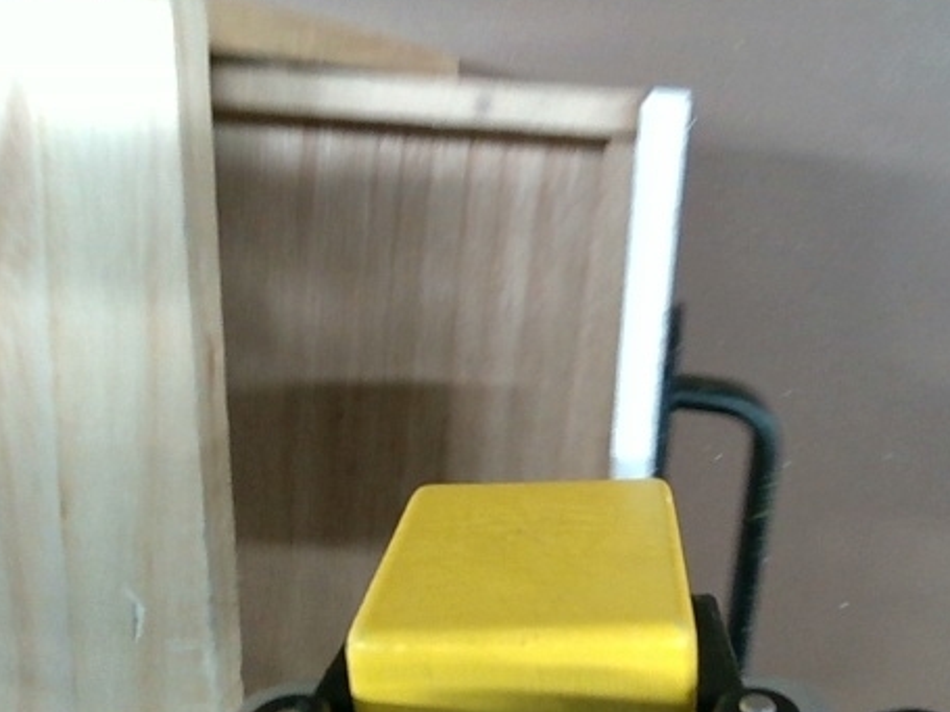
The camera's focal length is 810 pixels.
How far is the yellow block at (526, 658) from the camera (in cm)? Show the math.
True size ~ 5.1 cm
Edges: (347, 658), (696, 658)
Size in pixels = 696 - 347 = 349 px
Distance = focal length * true size / size in pixels = 810 * 5.1 / 349 = 11.8 cm
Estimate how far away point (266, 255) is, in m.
0.24
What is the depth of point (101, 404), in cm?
17.8
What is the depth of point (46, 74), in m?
0.16
